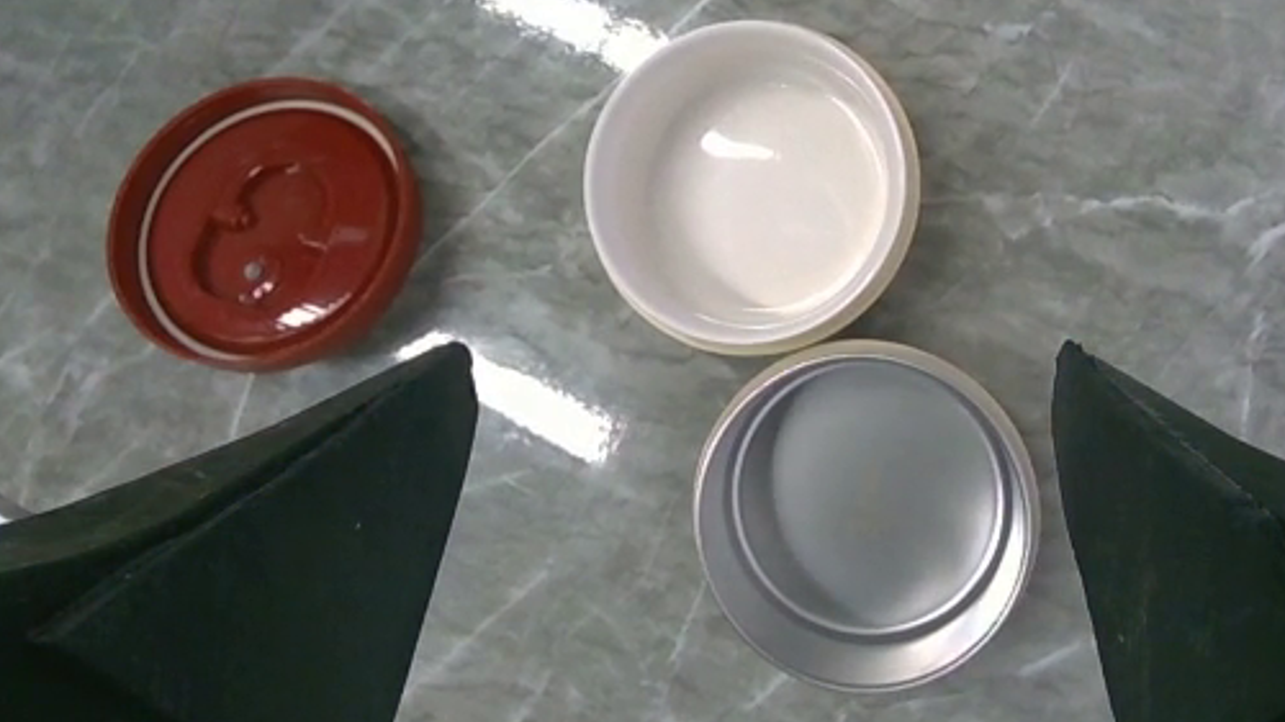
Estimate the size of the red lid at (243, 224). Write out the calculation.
Physical size ~ 12.1 cm
Edge pixels: (109, 224), (420, 224)
Apparent size = 420 - 109 = 311 px
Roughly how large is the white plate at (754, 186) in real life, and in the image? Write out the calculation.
Physical size ~ 11.2 cm
Edge pixels: (753, 21), (753, 353)
Apparent size = 353 - 21 = 332 px
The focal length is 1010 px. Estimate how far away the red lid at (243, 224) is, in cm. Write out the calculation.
Depth = focal length * physical size / apparent size = 1010 * 12.1 / 311 = 39.3 cm
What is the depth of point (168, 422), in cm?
41.9
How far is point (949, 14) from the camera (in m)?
0.389
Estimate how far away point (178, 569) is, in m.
0.080
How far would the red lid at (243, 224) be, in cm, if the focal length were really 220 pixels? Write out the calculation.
Depth = focal length * physical size / apparent size = 220 * 12.1 / 311 = 8.6 cm
